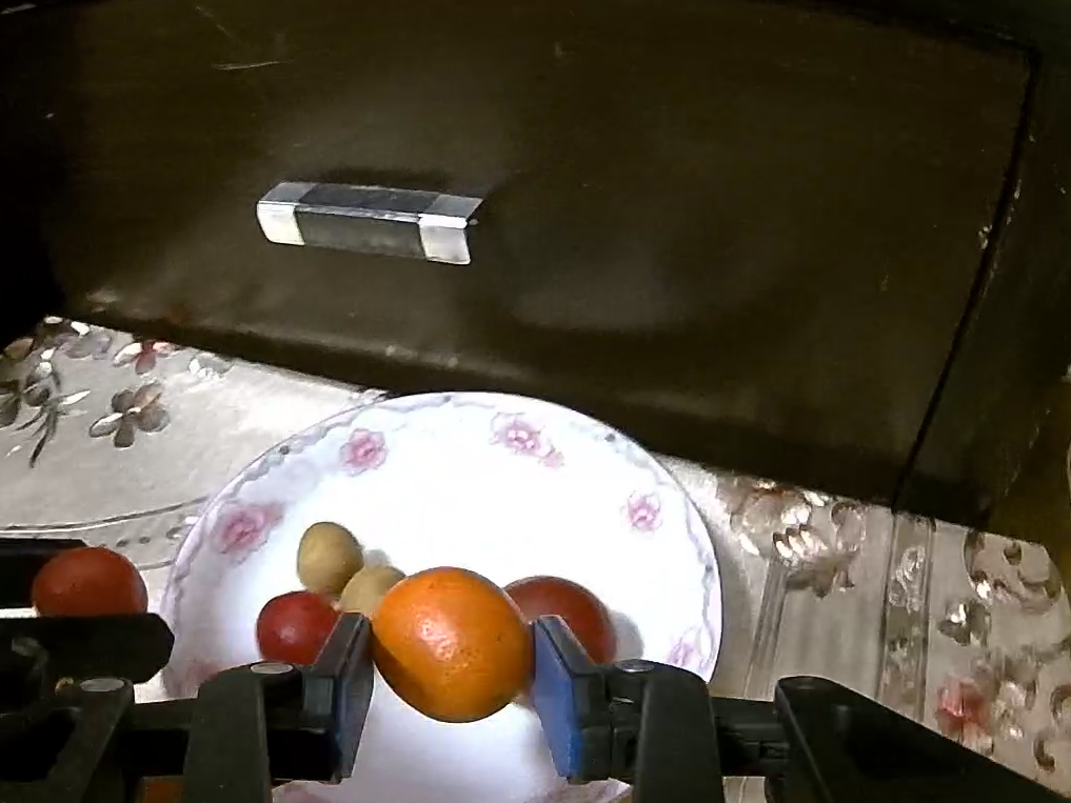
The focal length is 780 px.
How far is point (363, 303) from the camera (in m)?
0.329
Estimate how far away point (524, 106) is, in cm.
24.1
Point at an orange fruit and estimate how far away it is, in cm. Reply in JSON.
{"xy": [450, 641], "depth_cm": 12.7}
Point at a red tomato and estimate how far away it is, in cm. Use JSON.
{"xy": [81, 579], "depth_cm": 16.6}
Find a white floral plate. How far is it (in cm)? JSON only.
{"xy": [508, 489], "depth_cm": 29.2}
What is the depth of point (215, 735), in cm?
7.7
